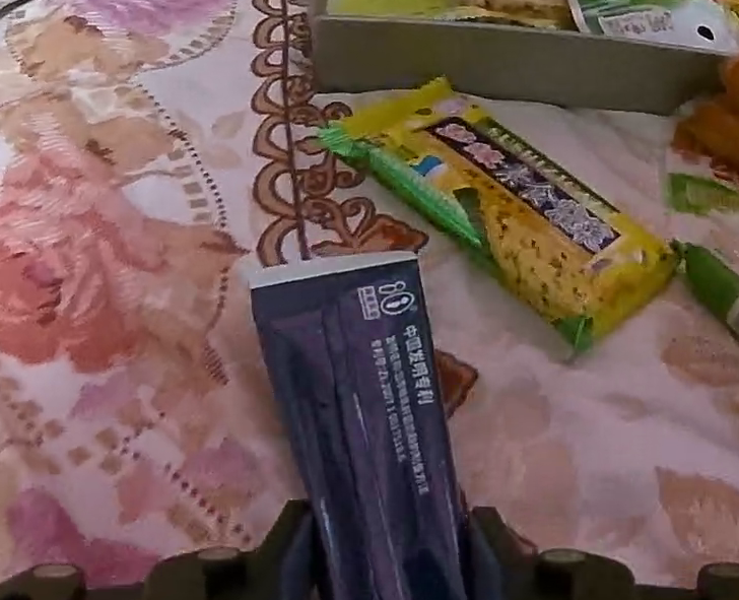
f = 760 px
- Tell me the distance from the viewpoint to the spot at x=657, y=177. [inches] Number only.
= 9.7
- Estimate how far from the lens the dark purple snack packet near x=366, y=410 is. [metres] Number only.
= 0.156
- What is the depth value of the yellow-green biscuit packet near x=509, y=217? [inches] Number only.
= 8.4
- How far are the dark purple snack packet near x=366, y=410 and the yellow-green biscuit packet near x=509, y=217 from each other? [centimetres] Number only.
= 8.5
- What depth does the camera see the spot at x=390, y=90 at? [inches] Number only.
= 10.6
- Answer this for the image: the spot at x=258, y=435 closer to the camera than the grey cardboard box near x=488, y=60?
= yep
